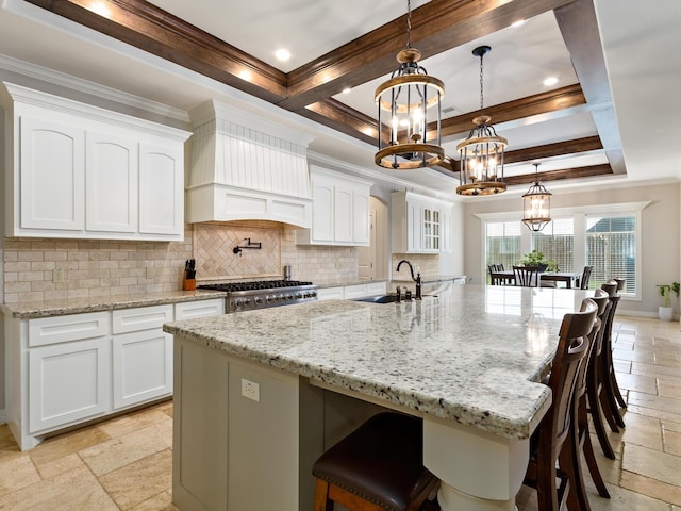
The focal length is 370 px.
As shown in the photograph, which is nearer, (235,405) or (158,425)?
(235,405)

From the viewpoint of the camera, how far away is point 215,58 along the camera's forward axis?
9.54 feet

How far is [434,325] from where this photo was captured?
6.12 feet

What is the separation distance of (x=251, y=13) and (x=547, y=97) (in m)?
2.97

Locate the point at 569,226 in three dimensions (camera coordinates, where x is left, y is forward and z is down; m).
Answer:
(-5.00, 8.13, -0.64)

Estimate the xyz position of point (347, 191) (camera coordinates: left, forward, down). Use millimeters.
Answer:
(-97, 5234, -903)

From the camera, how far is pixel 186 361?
5.79ft

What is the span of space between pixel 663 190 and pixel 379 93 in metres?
7.66

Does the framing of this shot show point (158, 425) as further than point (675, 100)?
No

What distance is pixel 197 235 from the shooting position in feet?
12.8

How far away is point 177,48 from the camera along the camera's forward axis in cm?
268

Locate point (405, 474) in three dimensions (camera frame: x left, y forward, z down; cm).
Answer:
(-20, 113, 66)

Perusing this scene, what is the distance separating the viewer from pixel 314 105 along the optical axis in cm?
383

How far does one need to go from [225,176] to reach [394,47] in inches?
74.8

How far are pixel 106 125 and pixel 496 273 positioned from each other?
581 cm

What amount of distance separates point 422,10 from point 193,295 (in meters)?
2.79

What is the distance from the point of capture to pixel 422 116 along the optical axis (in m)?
2.14

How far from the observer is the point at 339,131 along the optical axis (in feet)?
14.4

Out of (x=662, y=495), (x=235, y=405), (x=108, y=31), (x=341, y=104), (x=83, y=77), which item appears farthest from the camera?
(x=341, y=104)

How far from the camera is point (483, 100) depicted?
3979 millimetres

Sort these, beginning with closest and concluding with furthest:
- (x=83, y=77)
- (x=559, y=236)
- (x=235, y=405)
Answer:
(x=235, y=405)
(x=83, y=77)
(x=559, y=236)

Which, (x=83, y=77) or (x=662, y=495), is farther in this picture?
(x=83, y=77)

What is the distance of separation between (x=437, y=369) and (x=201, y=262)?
130 inches
